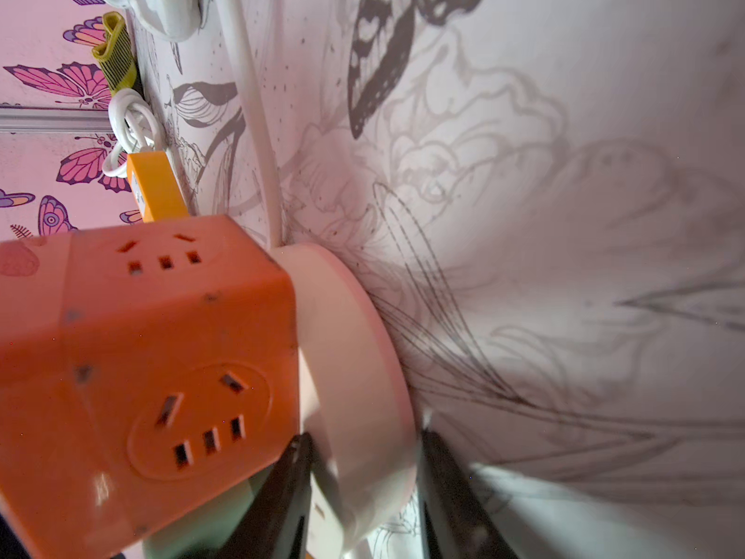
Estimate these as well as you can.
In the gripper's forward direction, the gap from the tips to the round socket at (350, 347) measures 1 cm.
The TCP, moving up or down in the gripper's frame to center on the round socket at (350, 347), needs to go 3 cm up.
